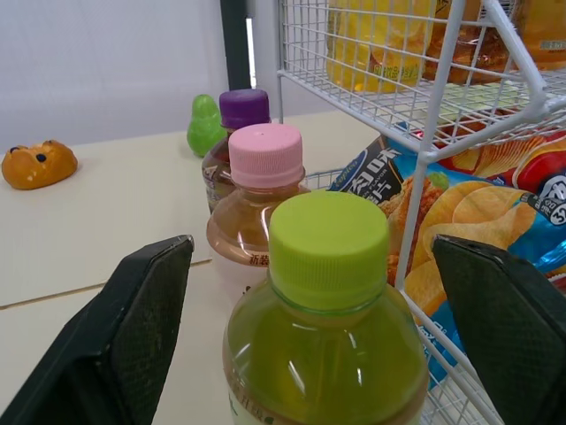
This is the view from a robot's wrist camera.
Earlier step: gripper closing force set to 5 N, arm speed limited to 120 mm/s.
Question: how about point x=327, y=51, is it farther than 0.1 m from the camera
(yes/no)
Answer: yes

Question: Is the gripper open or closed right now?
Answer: The gripper is open, with its two black fingers spread apart.

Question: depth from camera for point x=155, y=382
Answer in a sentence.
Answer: It's 0.07 m away.

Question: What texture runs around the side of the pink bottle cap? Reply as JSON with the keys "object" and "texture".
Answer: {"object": "pink bottle cap", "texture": "fine vertical ridges"}

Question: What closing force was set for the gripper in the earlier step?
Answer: The gripper closing force was set to 5 N.

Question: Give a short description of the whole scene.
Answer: Three bottles with coloured caps stand in a row on a pale tabletop, beside a white wire rack holding snack bags and other packages. Two black gripper fingers reach in on either side of the nearest bottle. Further back on the table are a small orange object and a green, rounded object.

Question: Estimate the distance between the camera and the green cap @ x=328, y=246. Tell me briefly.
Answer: Roughly 0.07 m from the viewpoint.

